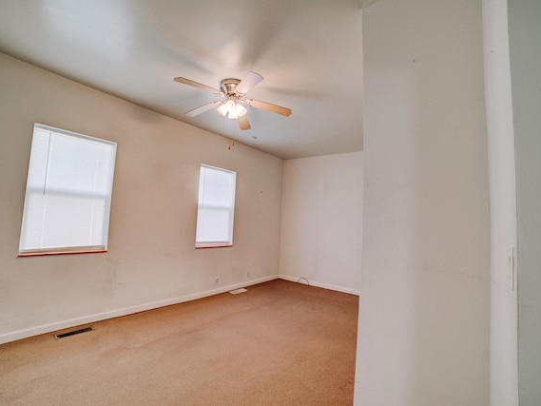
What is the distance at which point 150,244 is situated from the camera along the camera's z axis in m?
3.34

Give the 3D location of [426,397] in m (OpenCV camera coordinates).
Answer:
(0.69, 0.86, 1.02)

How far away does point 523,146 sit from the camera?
66cm

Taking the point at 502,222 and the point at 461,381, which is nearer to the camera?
the point at 502,222

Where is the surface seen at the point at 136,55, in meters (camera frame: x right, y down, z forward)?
(-1.19, -1.32, 2.16)

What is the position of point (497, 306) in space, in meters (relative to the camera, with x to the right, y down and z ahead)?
(0.82, 0.37, 0.83)

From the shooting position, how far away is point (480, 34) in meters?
1.02

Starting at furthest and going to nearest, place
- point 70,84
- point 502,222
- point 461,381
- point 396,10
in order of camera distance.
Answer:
point 70,84 → point 396,10 → point 461,381 → point 502,222

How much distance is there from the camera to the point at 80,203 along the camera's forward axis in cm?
282

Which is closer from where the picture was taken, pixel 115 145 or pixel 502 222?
pixel 502 222

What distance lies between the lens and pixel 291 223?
5451 mm

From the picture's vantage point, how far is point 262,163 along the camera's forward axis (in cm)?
510

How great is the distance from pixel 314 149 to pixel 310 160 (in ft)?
1.82

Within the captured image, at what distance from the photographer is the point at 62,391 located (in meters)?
1.75

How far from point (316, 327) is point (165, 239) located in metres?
2.39

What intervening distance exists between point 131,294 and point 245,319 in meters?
1.52

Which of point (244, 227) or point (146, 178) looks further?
point (244, 227)

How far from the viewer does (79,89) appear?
2.74m

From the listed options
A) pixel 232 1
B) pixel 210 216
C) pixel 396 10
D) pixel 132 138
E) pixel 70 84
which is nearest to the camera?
pixel 396 10

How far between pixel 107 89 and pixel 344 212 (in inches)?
165

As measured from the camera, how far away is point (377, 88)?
1282 mm

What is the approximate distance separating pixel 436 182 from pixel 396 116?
395 mm

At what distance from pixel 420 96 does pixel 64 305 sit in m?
3.71
